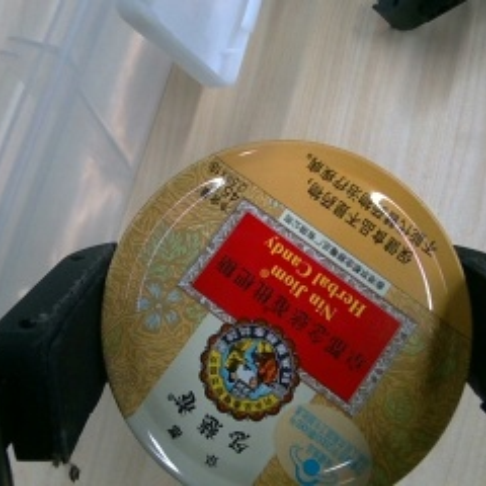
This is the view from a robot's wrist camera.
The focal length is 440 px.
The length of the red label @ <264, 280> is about 3 cm.
